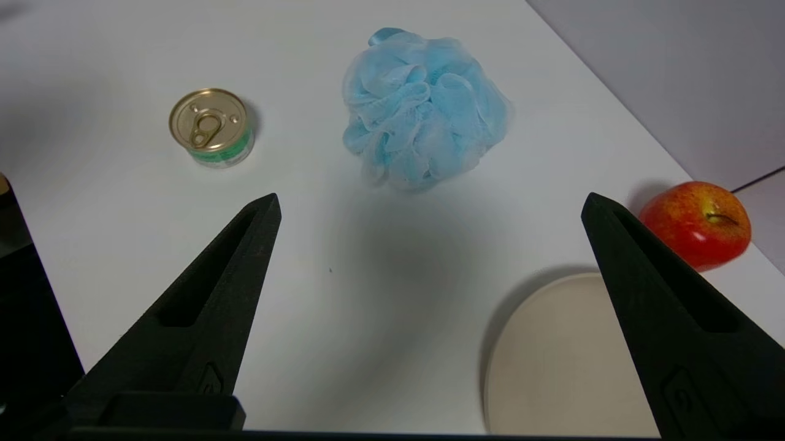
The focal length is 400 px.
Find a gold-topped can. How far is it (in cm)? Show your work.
Location: (211, 129)
Endpoints: (188, 152), (241, 101)
Span in the image = √((241 − 188)² + (152 − 101)²) = 74 px
True span ≈ 6.4 cm
Depth = focal length × true span / span in the image = 400 × 6.4 / 74 = 34.6 cm
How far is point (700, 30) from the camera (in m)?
0.37
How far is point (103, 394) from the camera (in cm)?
6.4
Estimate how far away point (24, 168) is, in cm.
35.2
